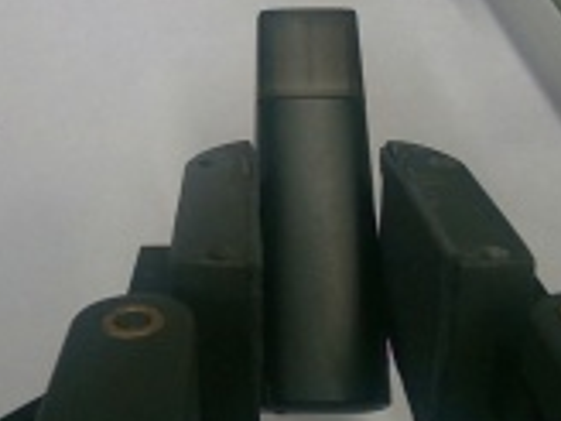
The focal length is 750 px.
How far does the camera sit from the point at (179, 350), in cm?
7.0 cm

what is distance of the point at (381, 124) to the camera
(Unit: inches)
6.3 in

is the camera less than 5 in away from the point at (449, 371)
yes

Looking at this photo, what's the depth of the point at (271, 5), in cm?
17.3 cm

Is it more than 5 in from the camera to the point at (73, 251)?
yes

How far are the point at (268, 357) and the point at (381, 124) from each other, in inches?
3.0 in

